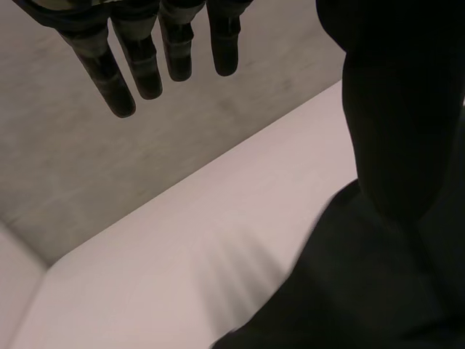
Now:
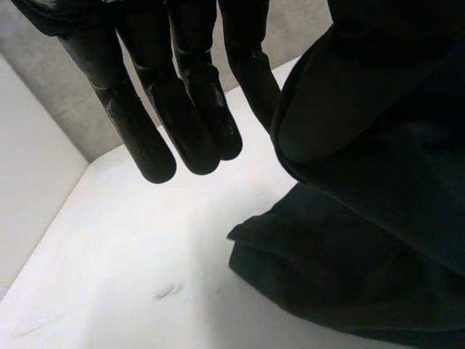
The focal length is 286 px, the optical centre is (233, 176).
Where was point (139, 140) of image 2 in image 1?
moved
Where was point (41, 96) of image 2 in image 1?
out of view
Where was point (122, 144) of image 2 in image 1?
[85, 241]
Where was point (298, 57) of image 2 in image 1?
[251, 135]
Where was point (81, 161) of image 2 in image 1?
[37, 269]
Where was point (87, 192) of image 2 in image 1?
[48, 310]
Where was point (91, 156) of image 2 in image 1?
[51, 259]
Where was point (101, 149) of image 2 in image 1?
[61, 250]
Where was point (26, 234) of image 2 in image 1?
out of view
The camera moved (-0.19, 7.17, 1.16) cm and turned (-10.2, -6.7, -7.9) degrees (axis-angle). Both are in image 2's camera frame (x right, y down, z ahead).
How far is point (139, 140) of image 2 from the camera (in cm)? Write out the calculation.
In image 1: it moved, so can't triangulate
Depth ≈ 12.6 cm
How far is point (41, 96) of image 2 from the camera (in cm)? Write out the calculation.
In image 1: out of view, so can't triangulate
Depth ≈ 67.7 cm
